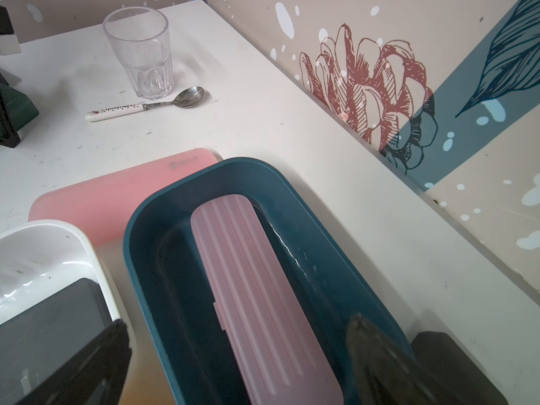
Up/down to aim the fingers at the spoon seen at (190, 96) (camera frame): up
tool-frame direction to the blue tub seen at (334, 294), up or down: down
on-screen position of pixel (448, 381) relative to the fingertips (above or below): below
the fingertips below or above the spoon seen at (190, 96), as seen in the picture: below
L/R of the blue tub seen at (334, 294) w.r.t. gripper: right
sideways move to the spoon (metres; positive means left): 0.077
